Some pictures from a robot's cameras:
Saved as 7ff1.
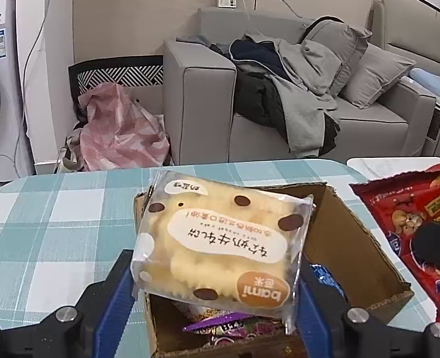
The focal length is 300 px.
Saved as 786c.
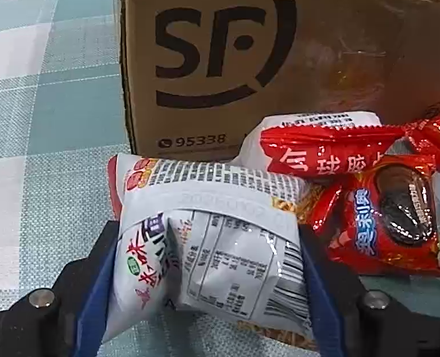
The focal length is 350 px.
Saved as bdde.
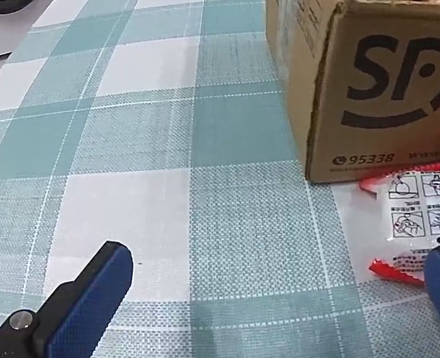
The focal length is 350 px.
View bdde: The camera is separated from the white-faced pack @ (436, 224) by 159 mm.
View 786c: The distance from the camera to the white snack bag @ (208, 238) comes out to 98 mm.
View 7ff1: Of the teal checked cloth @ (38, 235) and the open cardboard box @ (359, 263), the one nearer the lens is the open cardboard box.
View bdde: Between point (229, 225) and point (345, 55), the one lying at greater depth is point (229, 225).
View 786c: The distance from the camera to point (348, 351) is 65 mm.
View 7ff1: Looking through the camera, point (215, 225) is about 128 mm away.
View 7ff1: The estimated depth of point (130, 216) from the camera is 489 mm.
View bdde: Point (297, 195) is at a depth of 219 mm.
